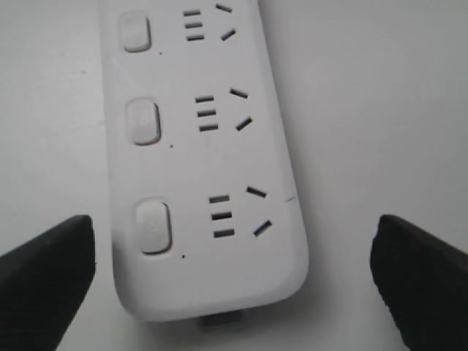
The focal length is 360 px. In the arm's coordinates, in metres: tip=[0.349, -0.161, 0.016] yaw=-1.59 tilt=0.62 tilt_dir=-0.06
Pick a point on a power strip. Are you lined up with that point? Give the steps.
Power strip: at (210, 239)
Spot straight below the gripper: (237, 255)
Offset right in the picture ~ -0.009 m
Offset up in the picture ~ 0.005 m
Picture right, in the arm's axes = (cos(yaw), sin(yaw)) = (cos(-1.59), sin(-1.59)) = (-0.019, -1.000)
Picture up, in the arm's axes = (-sin(yaw), cos(yaw)) = (1.000, -0.019)
Move = offset right * picture right + offset up * picture up = -0.009 * (-0.019, -1.000) + 0.005 * (1.000, -0.019) = (0.005, 0.009) m
Goal = tip + move = (0.349, -0.161) + (0.005, 0.009) = (0.354, -0.152) m
Length of the move = sqrt(0.005**2 + 0.009**2) = 0.010 m
Lined up (within 0.02 m)? 0.010 < 0.02, so yes
